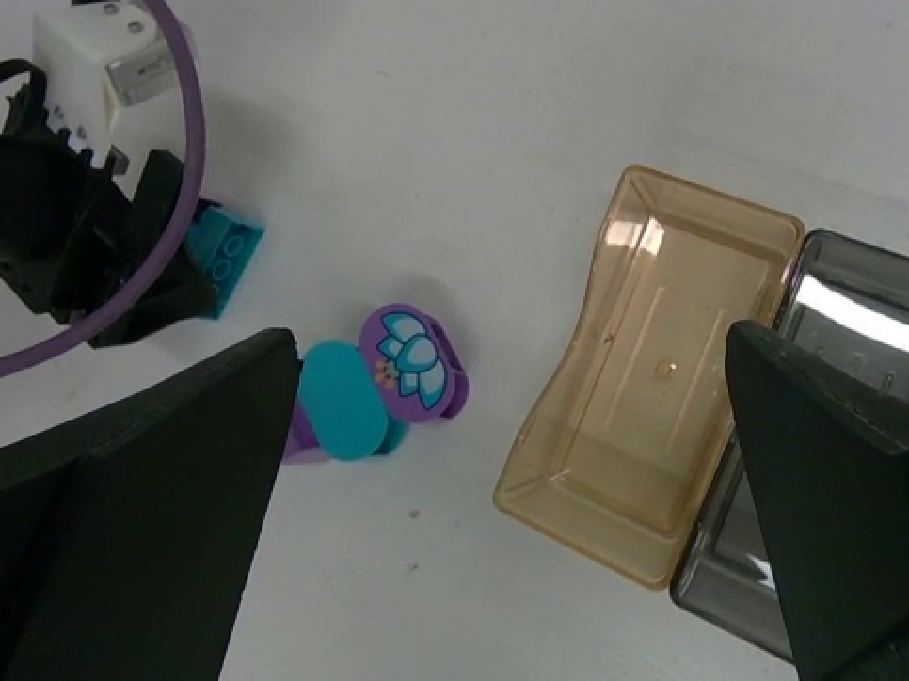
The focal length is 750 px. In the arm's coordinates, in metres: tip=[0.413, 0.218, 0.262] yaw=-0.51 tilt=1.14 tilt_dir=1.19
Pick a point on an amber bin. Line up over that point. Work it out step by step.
Amber bin: at (618, 446)
Spot straight below the gripper: (661, 395)
Gap right in the image: about -0.023 m
Gap up in the image: about -0.024 m
Image right, in the arm's axes = (cos(yaw), sin(yaw)) = (cos(-0.51), sin(-0.51)) = (0.873, -0.488)
Image up, in the arm's axes = (-sin(yaw), cos(yaw)) = (0.488, 0.873)
Move = gap right * image right + gap up * image up = -0.023 * (0.873, -0.488) + (-0.024) * (0.488, 0.873) = (-0.032, -0.010) m
Goal = tip + move = (0.413, 0.218) + (-0.032, -0.010) = (0.381, 0.208) m
Distance to move = sqrt((-0.032)^2 + (-0.010)^2) = 0.034 m
Lined up before the move (within 0.02 m)? 0.034 >= 0.02, so no
